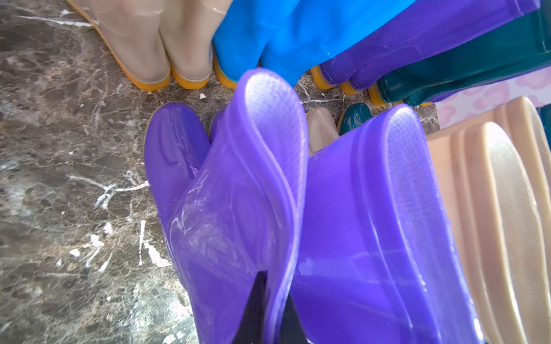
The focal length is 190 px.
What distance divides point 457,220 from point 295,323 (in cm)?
14.5

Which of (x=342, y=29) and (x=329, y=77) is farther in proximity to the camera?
(x=329, y=77)

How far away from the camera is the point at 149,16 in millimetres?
165

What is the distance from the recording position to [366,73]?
0.41m

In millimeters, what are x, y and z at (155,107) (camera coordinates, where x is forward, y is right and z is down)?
(294, -173, -91)

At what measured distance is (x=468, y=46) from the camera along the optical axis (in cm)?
32.8

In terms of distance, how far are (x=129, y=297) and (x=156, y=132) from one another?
209 millimetres

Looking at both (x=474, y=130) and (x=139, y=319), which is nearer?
(x=474, y=130)

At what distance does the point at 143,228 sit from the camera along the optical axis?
0.882 ft

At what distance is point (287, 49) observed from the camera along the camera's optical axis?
0.910 feet

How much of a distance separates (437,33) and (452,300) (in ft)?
1.24

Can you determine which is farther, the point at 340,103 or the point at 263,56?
the point at 340,103

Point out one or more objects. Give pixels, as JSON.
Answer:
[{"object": "purple rain boot", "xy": [239, 194]}]

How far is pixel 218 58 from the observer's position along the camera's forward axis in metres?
0.30

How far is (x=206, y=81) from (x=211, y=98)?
0.088 ft

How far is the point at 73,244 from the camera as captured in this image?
23.7 cm

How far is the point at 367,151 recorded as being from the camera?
0.09 meters

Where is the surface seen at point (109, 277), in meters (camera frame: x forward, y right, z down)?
(0.247, -0.206, 0.128)
